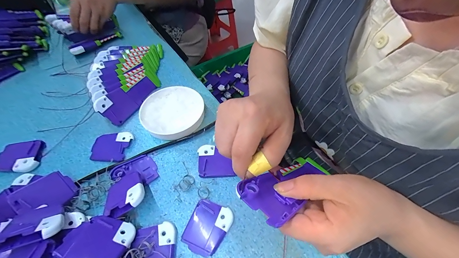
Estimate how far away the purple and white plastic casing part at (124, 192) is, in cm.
26.6
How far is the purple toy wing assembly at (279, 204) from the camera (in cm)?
21.2
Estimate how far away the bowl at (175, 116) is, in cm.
34.9
